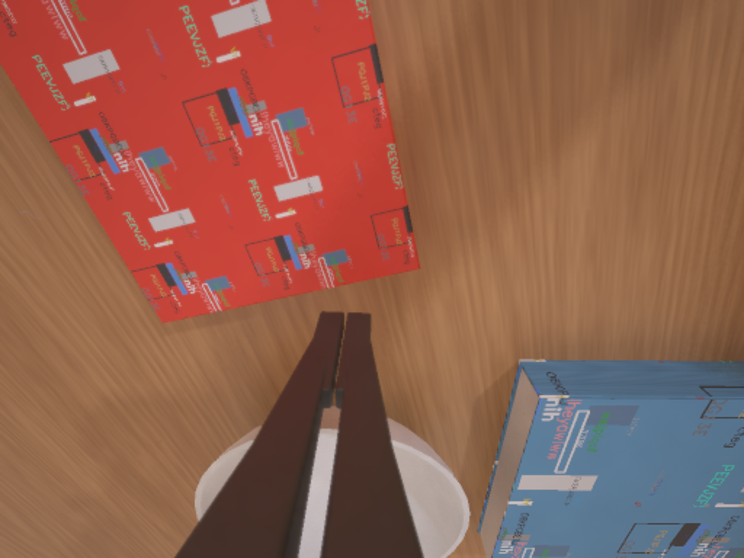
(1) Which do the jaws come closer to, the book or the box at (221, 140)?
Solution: box
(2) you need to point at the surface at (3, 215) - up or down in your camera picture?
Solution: up
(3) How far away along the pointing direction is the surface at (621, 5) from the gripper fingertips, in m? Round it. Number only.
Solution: 0.04
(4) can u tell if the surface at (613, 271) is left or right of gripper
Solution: right
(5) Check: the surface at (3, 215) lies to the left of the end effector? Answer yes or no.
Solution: Yes.
